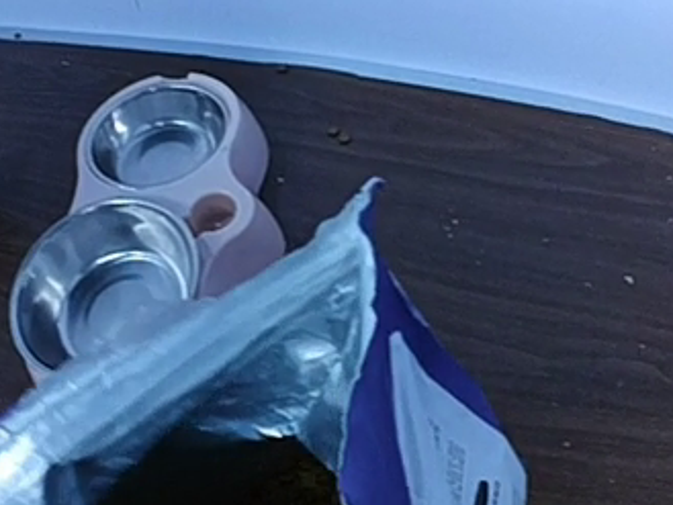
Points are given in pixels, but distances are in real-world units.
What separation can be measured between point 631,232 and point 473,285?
13.3 cm

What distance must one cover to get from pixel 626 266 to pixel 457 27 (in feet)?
0.832

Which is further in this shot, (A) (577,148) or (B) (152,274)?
(A) (577,148)

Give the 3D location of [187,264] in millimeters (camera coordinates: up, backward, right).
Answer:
(-8, -445, -97)

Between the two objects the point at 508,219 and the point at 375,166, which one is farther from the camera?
the point at 375,166

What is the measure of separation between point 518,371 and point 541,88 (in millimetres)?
280

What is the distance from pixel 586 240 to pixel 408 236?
13.4 centimetres

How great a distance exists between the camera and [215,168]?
1.644 feet

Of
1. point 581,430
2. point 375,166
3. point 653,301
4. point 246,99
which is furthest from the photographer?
point 246,99

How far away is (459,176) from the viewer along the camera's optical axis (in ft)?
1.774

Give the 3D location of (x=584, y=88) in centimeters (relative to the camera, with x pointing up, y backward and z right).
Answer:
(14.6, -58.0, 22.0)

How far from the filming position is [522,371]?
0.442 metres

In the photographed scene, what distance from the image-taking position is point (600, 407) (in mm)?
420

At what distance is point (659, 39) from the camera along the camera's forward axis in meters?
0.512

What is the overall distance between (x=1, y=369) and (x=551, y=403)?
0.397 m

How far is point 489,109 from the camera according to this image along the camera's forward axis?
1.909ft

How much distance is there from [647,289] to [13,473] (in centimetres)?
44.8

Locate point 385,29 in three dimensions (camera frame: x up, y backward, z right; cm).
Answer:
(20.2, -60.5, 4.3)

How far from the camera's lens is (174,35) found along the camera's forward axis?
0.693 metres

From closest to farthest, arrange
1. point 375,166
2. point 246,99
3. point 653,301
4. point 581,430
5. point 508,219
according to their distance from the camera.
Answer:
point 581,430, point 653,301, point 508,219, point 375,166, point 246,99

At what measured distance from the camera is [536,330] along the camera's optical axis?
458mm

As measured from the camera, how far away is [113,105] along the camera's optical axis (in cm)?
55.8

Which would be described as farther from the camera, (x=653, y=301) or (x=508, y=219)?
(x=508, y=219)
